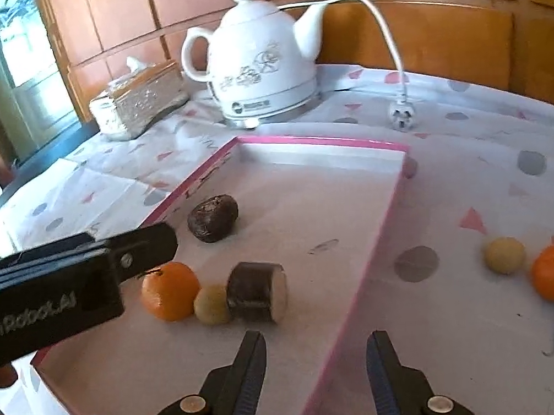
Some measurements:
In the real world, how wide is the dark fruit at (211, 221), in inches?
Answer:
1.7 in
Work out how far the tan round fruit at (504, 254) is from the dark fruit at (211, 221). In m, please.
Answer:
0.217 m
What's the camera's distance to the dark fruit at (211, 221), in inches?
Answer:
10.1 in
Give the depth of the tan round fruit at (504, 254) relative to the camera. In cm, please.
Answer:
20.2 cm
